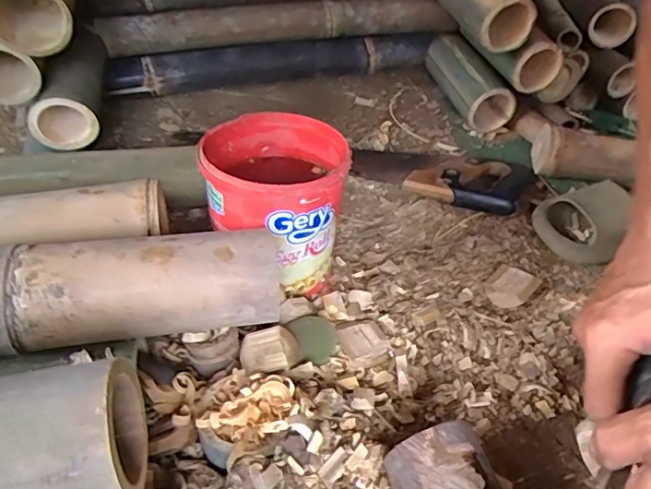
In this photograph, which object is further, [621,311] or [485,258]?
[485,258]

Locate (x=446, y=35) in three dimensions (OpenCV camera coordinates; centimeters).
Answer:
(19.9, -34.3, 84.5)

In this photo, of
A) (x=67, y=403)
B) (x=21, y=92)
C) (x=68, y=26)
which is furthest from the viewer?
(x=21, y=92)

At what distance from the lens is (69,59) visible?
2.073 feet

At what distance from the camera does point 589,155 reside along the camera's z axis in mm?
696

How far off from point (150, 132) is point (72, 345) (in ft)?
1.47

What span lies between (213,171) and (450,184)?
344 mm

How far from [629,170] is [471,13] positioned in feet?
0.98

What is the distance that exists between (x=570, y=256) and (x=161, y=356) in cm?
47.0

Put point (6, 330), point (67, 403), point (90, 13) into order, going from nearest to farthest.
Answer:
1. point (67, 403)
2. point (6, 330)
3. point (90, 13)

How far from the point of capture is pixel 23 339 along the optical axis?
1.242ft

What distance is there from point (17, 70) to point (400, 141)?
20.43 inches

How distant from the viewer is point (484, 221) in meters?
0.66

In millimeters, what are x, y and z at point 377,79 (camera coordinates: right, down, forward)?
(92, -290, 909)

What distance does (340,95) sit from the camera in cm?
90.7

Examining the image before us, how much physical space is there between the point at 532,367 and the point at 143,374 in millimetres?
355

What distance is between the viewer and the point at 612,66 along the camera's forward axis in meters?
0.87

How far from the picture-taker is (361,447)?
401mm

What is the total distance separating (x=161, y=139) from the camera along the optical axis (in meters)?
0.76

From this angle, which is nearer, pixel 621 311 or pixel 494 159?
pixel 621 311

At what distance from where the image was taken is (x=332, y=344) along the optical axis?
0.49m

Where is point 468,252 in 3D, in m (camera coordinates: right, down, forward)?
(0.172, 0.009, 0.616)

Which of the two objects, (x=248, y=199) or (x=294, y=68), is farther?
(x=294, y=68)
